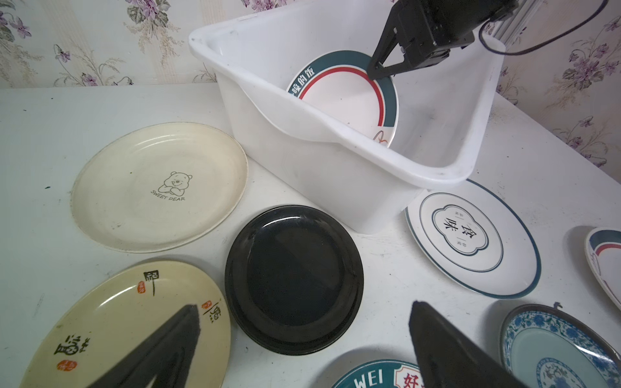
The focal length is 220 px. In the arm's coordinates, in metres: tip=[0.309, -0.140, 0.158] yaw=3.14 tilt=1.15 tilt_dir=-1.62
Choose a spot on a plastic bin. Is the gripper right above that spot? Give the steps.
Plastic bin: pixel (363, 179)
Spot straight below the gripper: (290, 352)
Error right in the image ≈ 0.060 m
Error up in the image ≈ 0.115 m
Image right, in the arm's axes = (cos(yaw), sin(yaw)) = (cos(3.14), sin(3.14)) = (-1.000, 0.002)
Image up, in the arm's axes = (-sin(yaw), cos(yaw)) = (-0.002, -1.000)
Move = error right × image right + error up × image up = 0.060 × (-1.000, 0.002) + 0.115 × (-0.002, -1.000) = (-0.060, -0.115) m
Target = tip + move = (0.309, -0.140) + (-0.060, -0.115) = (0.249, -0.255) m
Length of the move = √((-0.060)² + (-0.115)²) = 0.130 m
Lined up (within 0.02 m)? 0.130 ≥ 0.02, so no
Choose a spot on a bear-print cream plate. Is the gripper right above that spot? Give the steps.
Bear-print cream plate: pixel (160, 186)
Spot straight below the gripper: (290, 352)
Error right in the image ≈ -0.183 m
Error up in the image ≈ 0.177 m
Image right, in the arm's axes = (cos(yaw), sin(yaw)) = (cos(3.14), sin(3.14)) = (-1.000, 0.002)
Image up, in the arm's axes = (-sin(yaw), cos(yaw)) = (-0.002, -1.000)
Move = error right × image right + error up × image up = -0.183 × (-1.000, 0.002) + 0.177 × (-0.002, -1.000) = (0.183, -0.177) m
Target = tip + move = (0.309, -0.140) + (0.183, -0.177) = (0.492, -0.317) m
Length of the move = √(0.183² + (-0.177)²) = 0.255 m
Lined up (within 0.02 m)? 0.255 ≥ 0.02, so no
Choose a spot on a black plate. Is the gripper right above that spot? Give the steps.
Black plate: pixel (294, 279)
Spot straight below the gripper: (290, 352)
Error right in the image ≈ 0.003 m
Error up in the image ≈ 0.064 m
Image right, in the arm's axes = (cos(yaw), sin(yaw)) = (cos(3.14), sin(3.14)) = (-1.000, 0.002)
Image up, in the arm's axes = (-sin(yaw), cos(yaw)) = (-0.002, -1.000)
Move = error right × image right + error up × image up = 0.003 × (-1.000, 0.002) + 0.064 × (-0.002, -1.000) = (-0.003, -0.064) m
Target = tip + move = (0.309, -0.140) + (-0.003, -0.064) = (0.306, -0.204) m
Length of the move = √((-0.003)² + (-0.064)²) = 0.064 m
Lined up (within 0.02 m)? 0.064 ≥ 0.02, so no
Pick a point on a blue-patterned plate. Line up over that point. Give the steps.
Blue-patterned plate: pixel (555, 353)
Spot straight below the gripper: (290, 352)
Error right in the image ≈ 0.286 m
Error up in the image ≈ -0.001 m
Image right, in the arm's axes = (cos(yaw), sin(yaw)) = (cos(3.14), sin(3.14)) = (-1.000, 0.002)
Image up, in the arm's axes = (-sin(yaw), cos(yaw)) = (-0.002, -1.000)
Move = error right × image right + error up × image up = 0.286 × (-1.000, 0.002) + (-0.001) × (-0.002, -1.000) = (-0.286, 0.002) m
Target = tip + move = (0.309, -0.140) + (-0.286, 0.002) = (0.023, -0.138) m
Length of the move = √((-0.286)² + 0.002²) = 0.286 m
Lined up before moving (within 0.02 m)? 0.286 ≥ 0.02, so no
